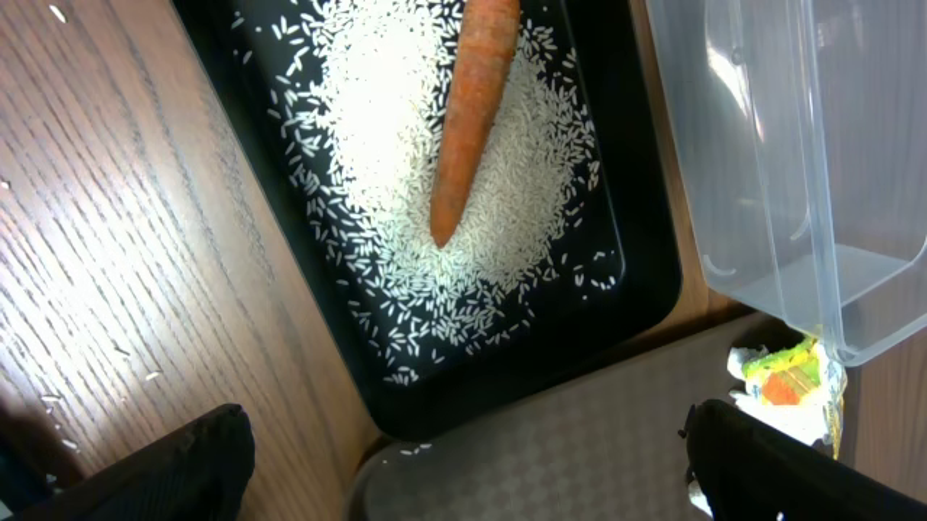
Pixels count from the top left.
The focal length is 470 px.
The end effector points straight at the carrot at (487, 41) after shifting 9 mm to the right and 68 mm up.
The image puts the black tray at (590, 319) at a depth of 296 mm.
To be level with the carrot at (487, 41), the gripper must still advance 167 mm.
In this image, the black tray at (590, 319) sits on the gripper's right.
